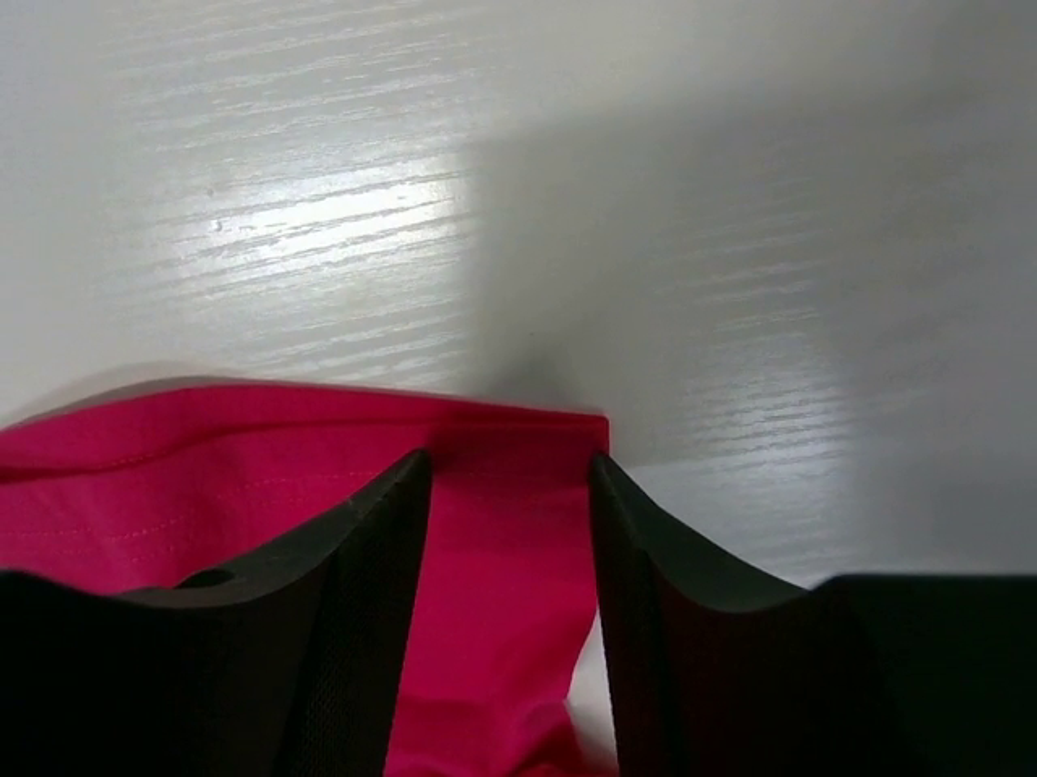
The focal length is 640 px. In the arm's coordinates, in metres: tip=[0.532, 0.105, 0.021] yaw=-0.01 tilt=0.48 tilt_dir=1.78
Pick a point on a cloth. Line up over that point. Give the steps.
Cloth: at (138, 492)
Where the gripper would land: (508, 464)
Gap right in the image ≈ -0.095 m
Gap up in the image ≈ -0.013 m
Image right, in the arm's axes = (cos(yaw), sin(yaw)) = (cos(-0.01), sin(-0.01)) = (1.000, -0.010)
Image up, in the arm's axes = (-sin(yaw), cos(yaw)) = (0.010, 1.000)
Move = gap right * image right + gap up * image up = -0.095 * (1.000, -0.010) + (-0.013) * (0.010, 1.000) = (-0.095, -0.012) m
New position = tip + move = (0.532, 0.105) + (-0.095, -0.012) = (0.437, 0.093) m
Length of the move = sqrt((-0.095)^2 + (-0.012)^2) = 0.096 m
Lined up already (within 0.02 m)? 0.096 >= 0.02, so no
